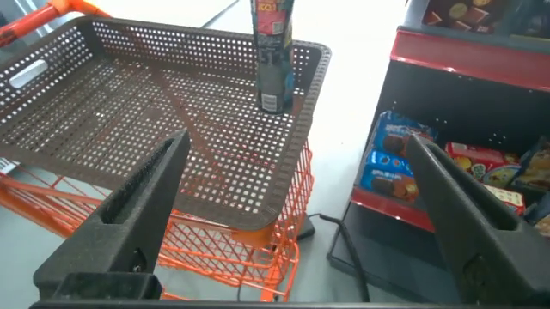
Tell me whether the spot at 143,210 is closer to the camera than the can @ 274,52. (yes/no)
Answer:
yes
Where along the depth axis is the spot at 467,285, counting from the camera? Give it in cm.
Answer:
I'd estimate 8.7 centimeters.
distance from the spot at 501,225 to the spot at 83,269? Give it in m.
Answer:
Looks like 0.116 meters.
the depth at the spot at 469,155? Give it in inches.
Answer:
Roughly 25.9 inches from the viewpoint.
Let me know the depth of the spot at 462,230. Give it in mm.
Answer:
Roughly 89 millimeters from the viewpoint.
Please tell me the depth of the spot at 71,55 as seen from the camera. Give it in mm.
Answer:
Depth: 559 millimeters.
